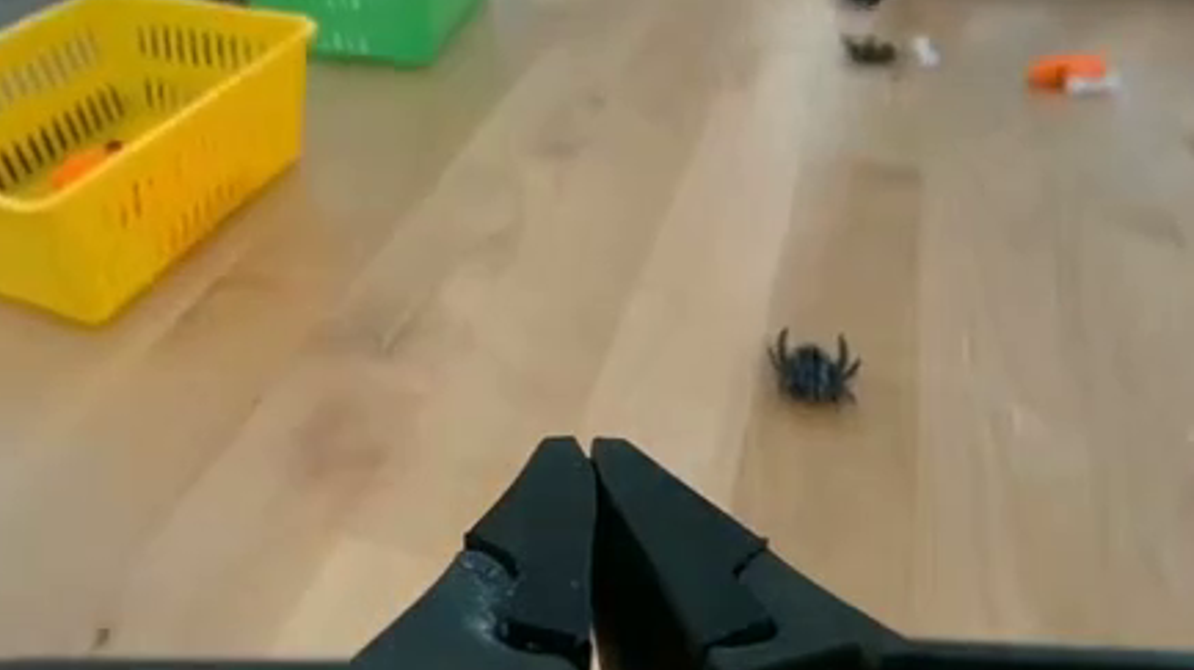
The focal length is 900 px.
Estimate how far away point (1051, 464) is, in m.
0.25
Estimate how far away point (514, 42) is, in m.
0.47
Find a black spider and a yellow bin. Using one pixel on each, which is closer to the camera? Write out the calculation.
Black spider: pixel (817, 376), depth ≈ 27.0 cm
Yellow bin: pixel (161, 73), depth ≈ 38.6 cm
Compare the depths: 27.0 < 38.6
Closer: black spider
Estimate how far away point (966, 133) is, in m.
0.39
